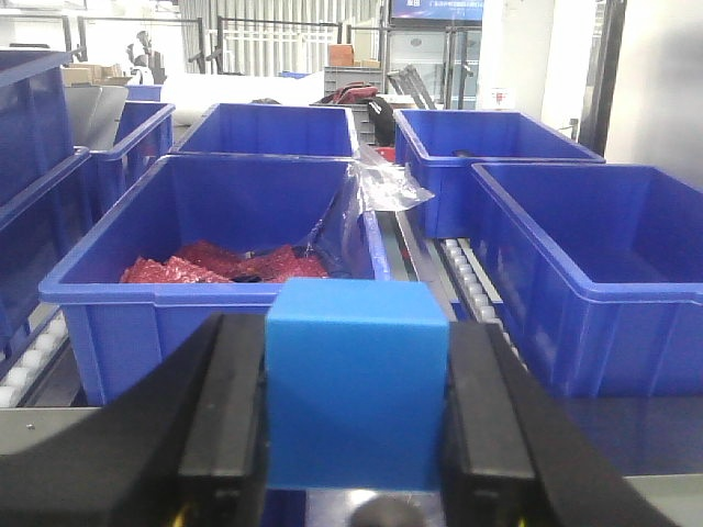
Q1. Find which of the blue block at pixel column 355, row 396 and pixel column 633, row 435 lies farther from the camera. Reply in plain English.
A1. My answer is pixel column 633, row 435.

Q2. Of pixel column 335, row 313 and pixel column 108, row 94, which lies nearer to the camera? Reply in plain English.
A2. That would be pixel column 335, row 313.

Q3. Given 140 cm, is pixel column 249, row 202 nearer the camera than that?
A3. Yes

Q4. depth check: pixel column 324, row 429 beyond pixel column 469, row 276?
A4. No

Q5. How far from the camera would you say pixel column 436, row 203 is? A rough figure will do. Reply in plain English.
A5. About 103 cm.

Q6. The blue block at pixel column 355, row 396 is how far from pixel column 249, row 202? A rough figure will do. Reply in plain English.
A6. Somewhere around 90 cm.

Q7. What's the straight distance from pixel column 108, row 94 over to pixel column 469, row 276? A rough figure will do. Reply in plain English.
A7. It's about 91 cm.

